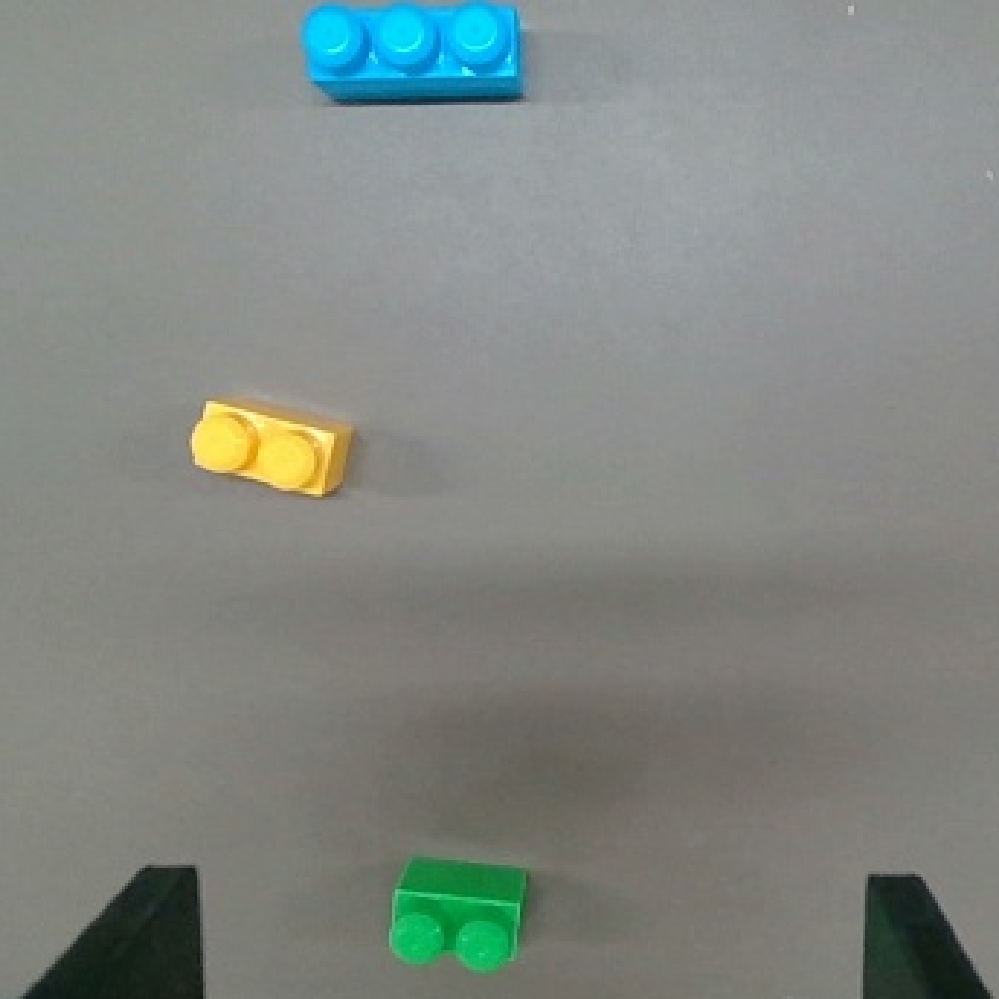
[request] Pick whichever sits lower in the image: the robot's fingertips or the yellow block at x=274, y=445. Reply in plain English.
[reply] In the image, the robot's fingertips appear lower than the yellow block at x=274, y=445.
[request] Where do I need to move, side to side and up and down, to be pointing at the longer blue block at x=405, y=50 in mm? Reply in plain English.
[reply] Needs 80 mm to the left and 216 mm up to point at the longer blue block at x=405, y=50.
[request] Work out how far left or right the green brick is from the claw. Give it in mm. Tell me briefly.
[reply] Best guess: 65 mm to the left.
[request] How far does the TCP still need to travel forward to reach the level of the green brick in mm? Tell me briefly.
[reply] Close to 369 mm.
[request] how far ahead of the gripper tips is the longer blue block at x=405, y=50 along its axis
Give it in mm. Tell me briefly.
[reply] Estimated 346 mm.
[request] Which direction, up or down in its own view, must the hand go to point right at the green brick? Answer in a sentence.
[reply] It has to go down to point at the green brick.
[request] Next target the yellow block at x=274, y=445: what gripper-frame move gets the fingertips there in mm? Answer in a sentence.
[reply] Go 144 mm to the left, 43 mm up and 355 mm forward.
